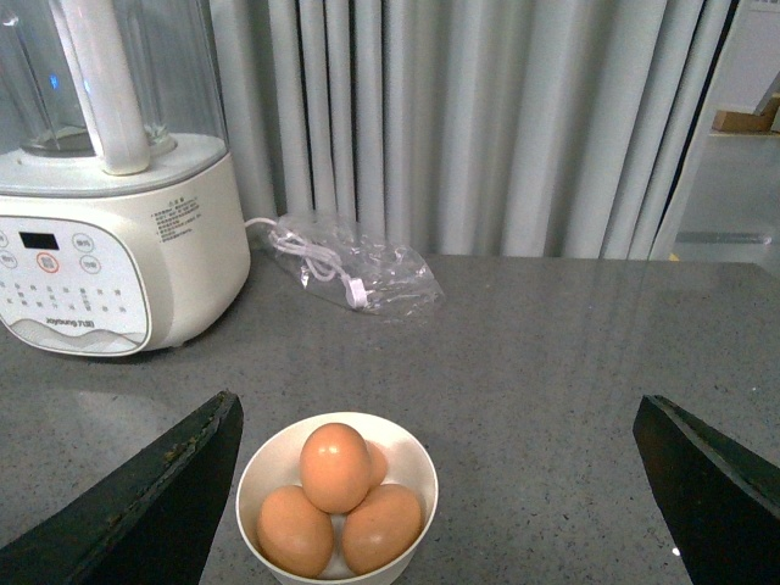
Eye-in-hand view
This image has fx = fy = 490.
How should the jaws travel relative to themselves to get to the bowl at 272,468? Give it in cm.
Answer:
left 8.4 centimetres / down 17.9 centimetres / forward 13.7 centimetres
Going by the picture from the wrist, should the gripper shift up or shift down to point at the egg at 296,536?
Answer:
down
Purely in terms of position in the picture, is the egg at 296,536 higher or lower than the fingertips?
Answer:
lower
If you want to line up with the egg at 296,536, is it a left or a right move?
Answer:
left
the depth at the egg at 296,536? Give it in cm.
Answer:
26.5 centimetres
